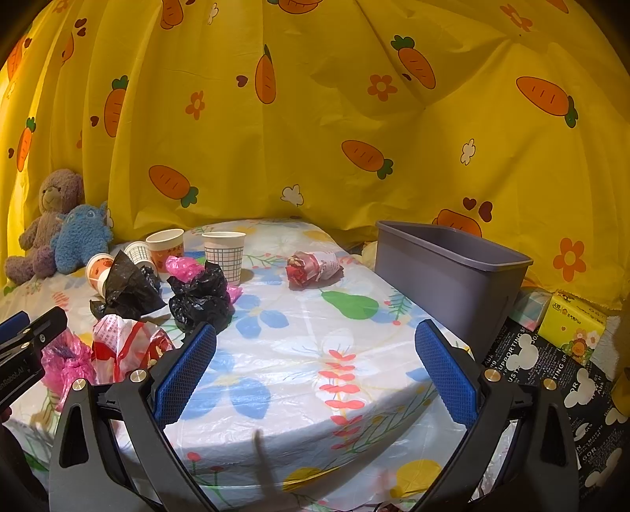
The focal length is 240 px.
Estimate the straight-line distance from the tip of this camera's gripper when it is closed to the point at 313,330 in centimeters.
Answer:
15.2

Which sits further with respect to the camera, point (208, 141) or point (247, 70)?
point (208, 141)

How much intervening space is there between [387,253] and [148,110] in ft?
2.250

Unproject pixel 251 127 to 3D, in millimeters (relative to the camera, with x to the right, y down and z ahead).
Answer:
(-143, -302, 491)

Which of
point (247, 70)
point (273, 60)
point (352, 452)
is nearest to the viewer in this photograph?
point (352, 452)

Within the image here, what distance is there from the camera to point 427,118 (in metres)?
0.580

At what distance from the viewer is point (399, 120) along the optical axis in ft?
1.985

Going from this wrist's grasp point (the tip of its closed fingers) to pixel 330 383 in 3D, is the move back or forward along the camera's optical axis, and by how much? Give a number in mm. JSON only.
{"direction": "forward", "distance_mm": 71}

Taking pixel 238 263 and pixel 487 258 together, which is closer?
pixel 238 263

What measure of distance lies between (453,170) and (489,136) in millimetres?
146

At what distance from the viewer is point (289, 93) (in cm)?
53.7

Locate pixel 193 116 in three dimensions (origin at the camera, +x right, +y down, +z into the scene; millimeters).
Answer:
(-324, -384, 521)

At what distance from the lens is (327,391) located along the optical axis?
0.629 ft

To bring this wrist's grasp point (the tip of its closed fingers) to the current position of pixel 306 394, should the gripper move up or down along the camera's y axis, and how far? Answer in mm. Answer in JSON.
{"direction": "down", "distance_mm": 83}

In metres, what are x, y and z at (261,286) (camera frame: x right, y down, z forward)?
(-0.080, 0.044, 0.371)

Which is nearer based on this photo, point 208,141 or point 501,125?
point 501,125

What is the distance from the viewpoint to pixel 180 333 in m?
0.253

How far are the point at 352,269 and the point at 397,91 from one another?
0.533 metres

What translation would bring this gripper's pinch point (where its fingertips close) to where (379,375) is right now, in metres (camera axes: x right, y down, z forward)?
(0.062, 0.075, 0.077)

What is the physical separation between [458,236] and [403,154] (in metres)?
0.338

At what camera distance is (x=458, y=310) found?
250 millimetres

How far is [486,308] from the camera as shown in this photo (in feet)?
0.815

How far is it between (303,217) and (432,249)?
0.429 meters

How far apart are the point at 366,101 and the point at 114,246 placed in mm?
816

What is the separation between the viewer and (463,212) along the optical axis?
52.5cm

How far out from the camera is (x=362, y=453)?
0.188 metres

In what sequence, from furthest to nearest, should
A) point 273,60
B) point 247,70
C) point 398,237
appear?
point 273,60 → point 247,70 → point 398,237
